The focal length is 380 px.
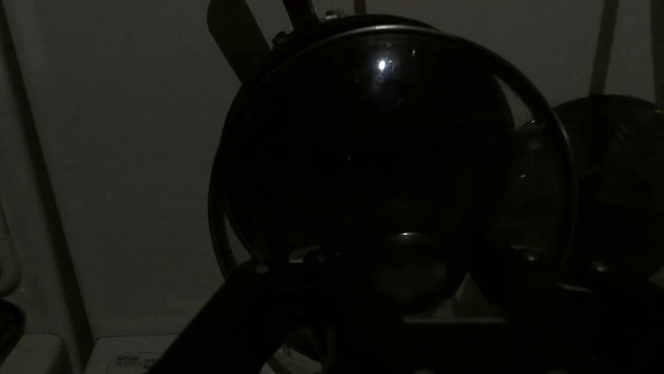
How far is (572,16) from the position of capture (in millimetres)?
318

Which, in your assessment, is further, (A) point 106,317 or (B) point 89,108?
(A) point 106,317

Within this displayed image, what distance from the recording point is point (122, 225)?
1.208 feet

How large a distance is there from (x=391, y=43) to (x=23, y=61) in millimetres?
315

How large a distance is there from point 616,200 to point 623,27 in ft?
0.508

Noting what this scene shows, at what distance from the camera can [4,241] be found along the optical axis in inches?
14.24

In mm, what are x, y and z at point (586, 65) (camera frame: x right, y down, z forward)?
(219, -107, 332)

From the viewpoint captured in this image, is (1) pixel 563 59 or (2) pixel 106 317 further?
(2) pixel 106 317

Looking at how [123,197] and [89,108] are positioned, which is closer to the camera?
[89,108]

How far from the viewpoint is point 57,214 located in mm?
366

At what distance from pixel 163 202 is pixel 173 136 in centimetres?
6.6

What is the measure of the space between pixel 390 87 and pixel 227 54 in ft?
0.615

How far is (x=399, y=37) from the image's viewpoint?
0.578 feet

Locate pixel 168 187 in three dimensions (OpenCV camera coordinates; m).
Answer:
(-0.154, -0.001, 0.355)

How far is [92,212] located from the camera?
0.362m

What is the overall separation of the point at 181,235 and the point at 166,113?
0.119 m

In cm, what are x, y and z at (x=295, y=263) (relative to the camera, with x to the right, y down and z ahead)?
(-1.2, 2.4, 12.1)

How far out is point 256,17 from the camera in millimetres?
305

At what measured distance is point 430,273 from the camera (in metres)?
0.148

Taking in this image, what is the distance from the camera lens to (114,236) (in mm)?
372

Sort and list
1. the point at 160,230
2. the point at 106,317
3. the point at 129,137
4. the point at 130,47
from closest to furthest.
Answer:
1. the point at 130,47
2. the point at 129,137
3. the point at 160,230
4. the point at 106,317

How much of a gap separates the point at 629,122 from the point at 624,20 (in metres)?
0.088

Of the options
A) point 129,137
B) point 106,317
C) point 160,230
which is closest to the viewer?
point 129,137
